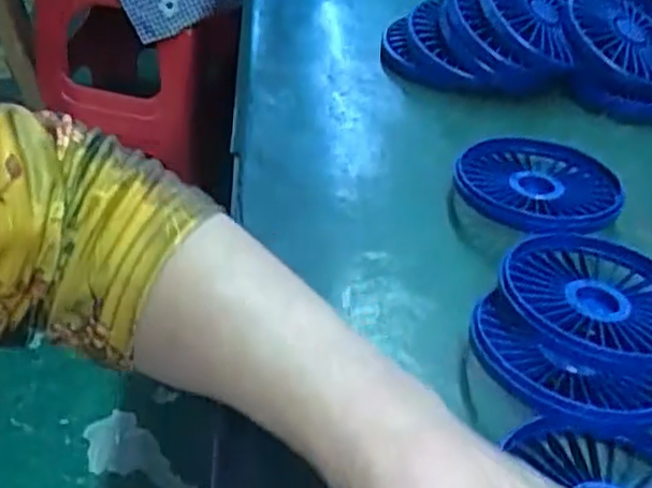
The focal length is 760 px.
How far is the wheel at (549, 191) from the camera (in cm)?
42.9
